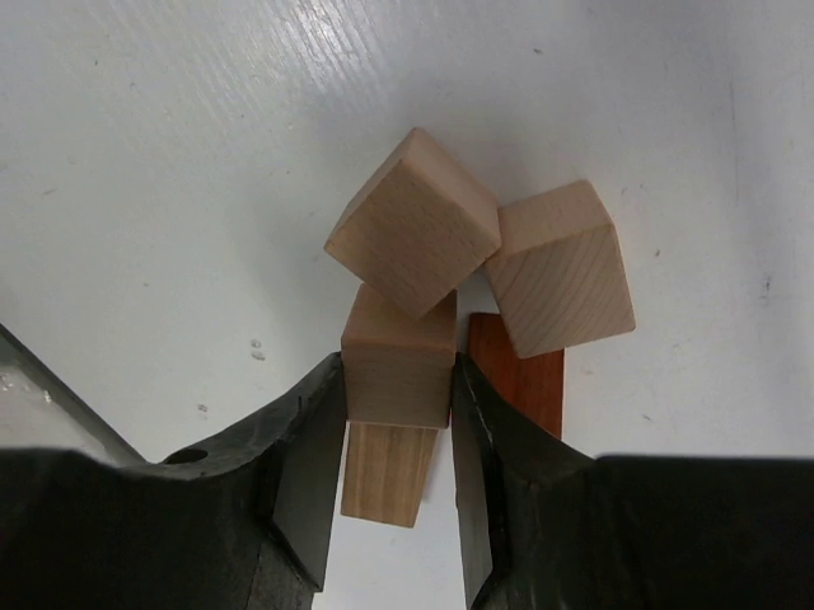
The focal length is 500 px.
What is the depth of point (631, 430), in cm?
17.6
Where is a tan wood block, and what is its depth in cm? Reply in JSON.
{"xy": [388, 460], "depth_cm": 17.5}
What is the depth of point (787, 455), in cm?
18.1
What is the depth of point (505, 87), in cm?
12.1
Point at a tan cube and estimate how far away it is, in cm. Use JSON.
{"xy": [420, 228], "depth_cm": 11.1}
